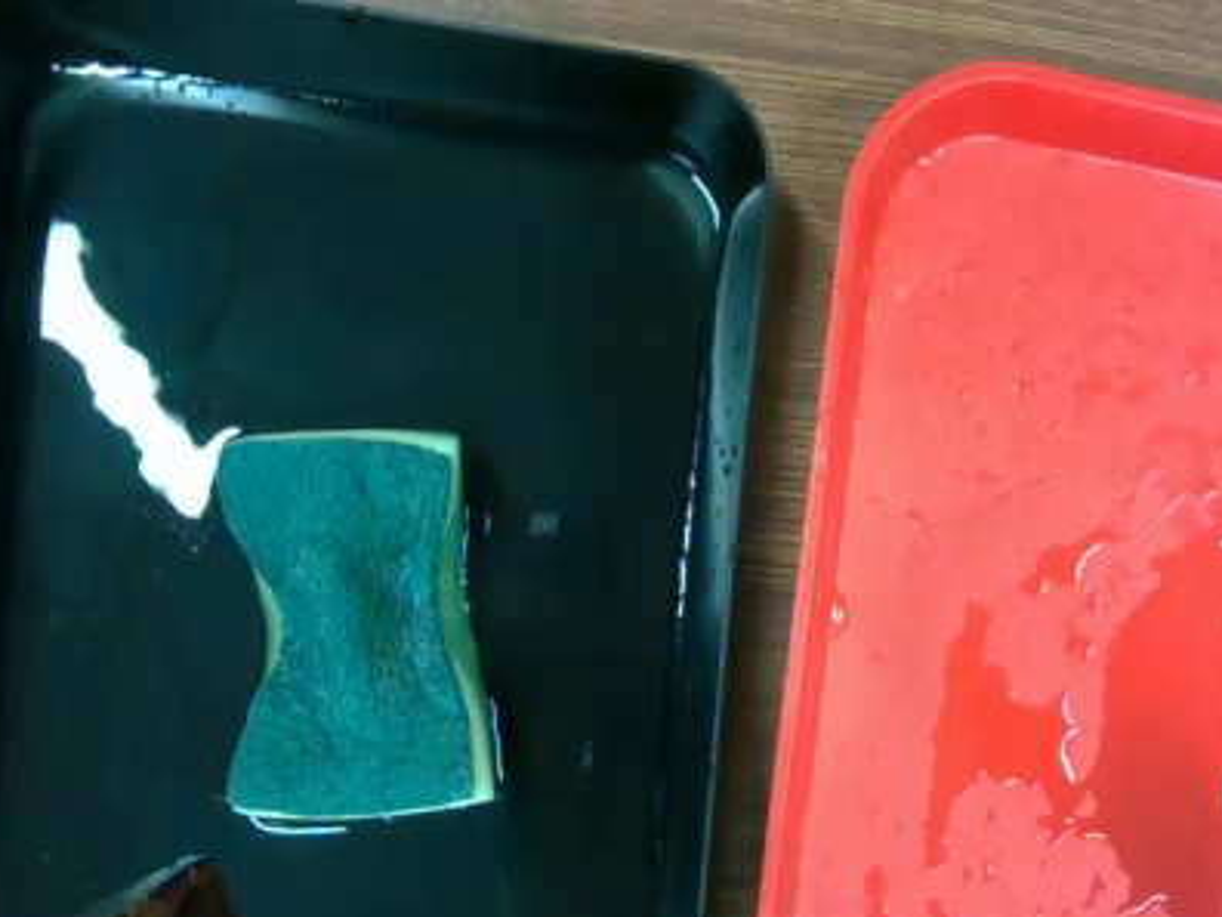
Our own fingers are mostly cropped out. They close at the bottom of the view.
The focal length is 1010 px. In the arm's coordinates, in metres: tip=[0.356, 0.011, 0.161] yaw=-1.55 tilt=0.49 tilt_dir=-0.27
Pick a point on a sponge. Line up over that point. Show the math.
Sponge: at (365, 739)
Going straight down, the gripper lands at: (643, 695)
Error right in the image ≈ -0.064 m
Error up in the image ≈ -0.006 m
Image right, in the arm's axes = (cos(yaw), sin(yaw)) = (cos(-1.55), sin(-1.55)) = (0.021, -1.000)
Image up, in the arm's axes = (-sin(yaw), cos(yaw)) = (1.000, 0.021)
Move = error right × image right + error up × image up = -0.064 × (0.021, -1.000) + (-0.006) × (1.000, 0.021) = (-0.007, 0.064) m
Target = tip + move = (0.356, 0.011) + (-0.007, 0.064) = (0.349, 0.075) m
Distance to move = √((-0.007)² + 0.064²) = 0.064 m
Lined up before moving (within 0.02 m)? 0.064 ≥ 0.02, so no
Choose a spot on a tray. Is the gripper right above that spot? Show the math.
Tray: at (421, 217)
Going straight down, the gripper lands at: (643, 695)
Error right in the image ≈ -0.057 m
Error up in the image ≈ 0.122 m
Image right, in the arm's axes = (cos(yaw), sin(yaw)) = (cos(-1.55), sin(-1.55)) = (0.021, -1.000)
Image up, in the arm's axes = (-sin(yaw), cos(yaw)) = (1.000, 0.021)
Move = error right × image right + error up × image up = -0.057 × (0.021, -1.000) + 0.122 × (1.000, 0.021) = (0.121, 0.060) m
Target = tip + move = (0.356, 0.011) + (0.121, 0.060) = (0.477, 0.071) m
Distance to move = √(0.121² + 0.060²) = 0.135 m
Lined up (within 0.02 m)? 0.135 ≥ 0.02, so no
